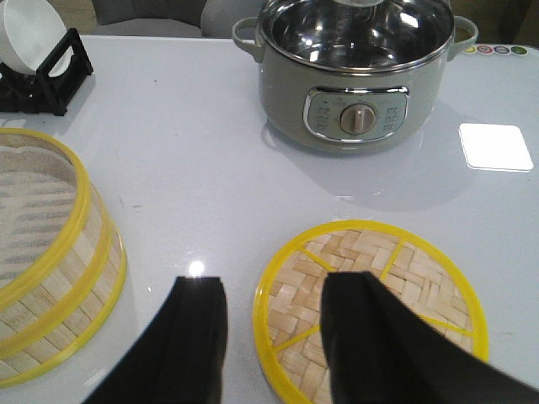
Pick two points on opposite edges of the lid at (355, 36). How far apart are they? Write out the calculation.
Actual span ≈ 21.8 cm
Endpoints: (264, 36), (452, 36)
Span in pixels = 452 - 264 = 188 px
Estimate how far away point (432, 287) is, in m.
0.407
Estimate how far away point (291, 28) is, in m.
0.530
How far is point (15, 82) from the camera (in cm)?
61.7
